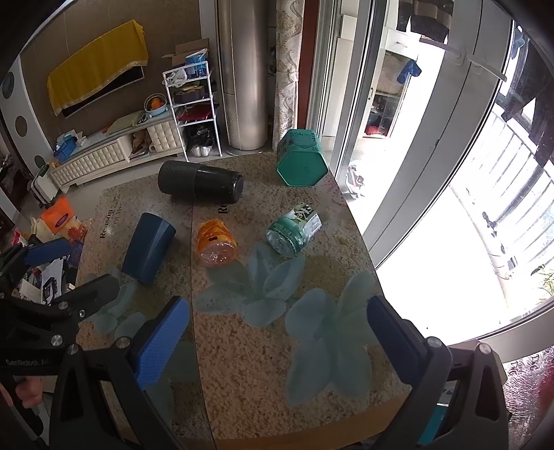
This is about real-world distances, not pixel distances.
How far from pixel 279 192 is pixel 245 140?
1.362 m

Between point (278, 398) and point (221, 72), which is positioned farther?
point (221, 72)

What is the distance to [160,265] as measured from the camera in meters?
0.354

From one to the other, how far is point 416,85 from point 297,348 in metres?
1.803

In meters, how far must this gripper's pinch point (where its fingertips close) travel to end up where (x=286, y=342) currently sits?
0.208

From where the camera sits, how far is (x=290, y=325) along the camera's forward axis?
1.014 feet

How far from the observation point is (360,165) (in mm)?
1511

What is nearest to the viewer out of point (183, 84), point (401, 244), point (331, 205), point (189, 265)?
point (189, 265)

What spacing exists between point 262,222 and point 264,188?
3.64 inches

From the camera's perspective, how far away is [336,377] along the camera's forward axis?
26.3 cm

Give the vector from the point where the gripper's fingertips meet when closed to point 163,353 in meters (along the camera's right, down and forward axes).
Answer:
(-0.053, 0.017, -0.055)

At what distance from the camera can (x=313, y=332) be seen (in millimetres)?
303

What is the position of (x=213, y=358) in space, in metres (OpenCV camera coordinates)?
(-0.101, 0.188, 0.276)

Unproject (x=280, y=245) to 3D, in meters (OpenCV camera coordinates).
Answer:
(0.002, 0.017, 0.352)

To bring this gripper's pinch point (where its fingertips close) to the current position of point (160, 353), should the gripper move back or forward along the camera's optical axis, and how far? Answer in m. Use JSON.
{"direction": "back", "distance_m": 0.057}

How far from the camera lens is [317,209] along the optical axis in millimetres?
429

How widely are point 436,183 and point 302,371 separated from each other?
1.922 ft

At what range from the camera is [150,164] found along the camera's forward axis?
1.655 meters

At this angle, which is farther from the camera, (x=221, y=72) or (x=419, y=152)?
(x=221, y=72)

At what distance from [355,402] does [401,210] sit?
63.4 cm

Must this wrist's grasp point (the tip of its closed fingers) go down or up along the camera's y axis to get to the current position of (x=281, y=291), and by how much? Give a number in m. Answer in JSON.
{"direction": "down", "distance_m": 0.055}

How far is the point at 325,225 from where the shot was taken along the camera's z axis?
1.341ft

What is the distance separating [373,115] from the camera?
149.0cm

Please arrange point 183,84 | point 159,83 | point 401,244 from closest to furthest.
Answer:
point 401,244
point 183,84
point 159,83

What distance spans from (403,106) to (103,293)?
2.044 meters

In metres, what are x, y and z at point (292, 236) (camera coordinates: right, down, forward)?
(0.019, 0.001, 0.324)

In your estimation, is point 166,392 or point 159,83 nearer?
point 166,392
